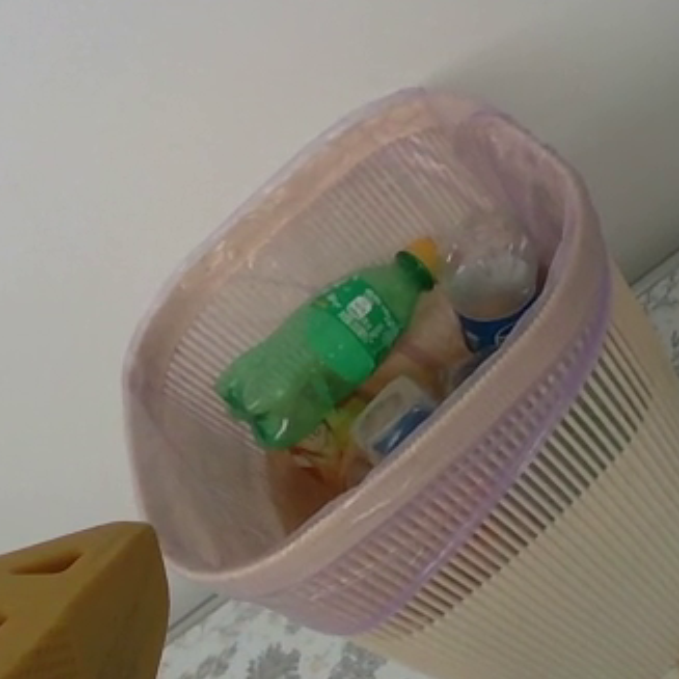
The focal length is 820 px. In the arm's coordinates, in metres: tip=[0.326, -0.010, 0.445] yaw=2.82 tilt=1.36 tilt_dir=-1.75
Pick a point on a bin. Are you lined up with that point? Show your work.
Bin: at (599, 518)
Where the gripper would land, going straight down: below the image
Error right in the image ≈ -0.073 m
Error up in the image ≈ 0.161 m
Image right, in the arm's axes = (cos(yaw), sin(yaw)) = (cos(2.82), sin(2.82)) = (-0.949, 0.316)
Image up, in the arm's axes = (-sin(yaw), cos(yaw)) = (-0.316, -0.949)
Move = error right × image right + error up × image up = -0.073 × (-0.949, 0.316) + 0.161 × (-0.316, -0.949) = (0.018, -0.176) m
New position = tip + move = (0.326, -0.010) + (0.018, -0.176) = (0.344, -0.186) m
Distance to move = √(0.018² + (-0.176)²) = 0.177 m
Lined up (within 0.02 m)? 0.177 ≥ 0.02, so no
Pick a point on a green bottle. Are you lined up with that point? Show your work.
Green bottle: at (318, 354)
Where the gripper would land, going straight down: below the image
Error right in the image ≈ -0.198 m
Error up in the image ≈ 0.275 m
Image right, in the arm's axes = (cos(yaw), sin(yaw)) = (cos(2.82), sin(2.82)) = (-0.949, 0.316)
Image up, in the arm's axes = (-sin(yaw), cos(yaw)) = (-0.316, -0.949)
Move = error right × image right + error up × image up = -0.198 × (-0.949, 0.316) + 0.275 × (-0.316, -0.949) = (0.101, -0.324) m
New position = tip + move = (0.326, -0.010) + (0.101, -0.324) = (0.427, -0.334) m
Distance to move = √(0.101² + (-0.324)²) = 0.339 m
Lined up (within 0.02 m)? 0.339 ≥ 0.02, so no
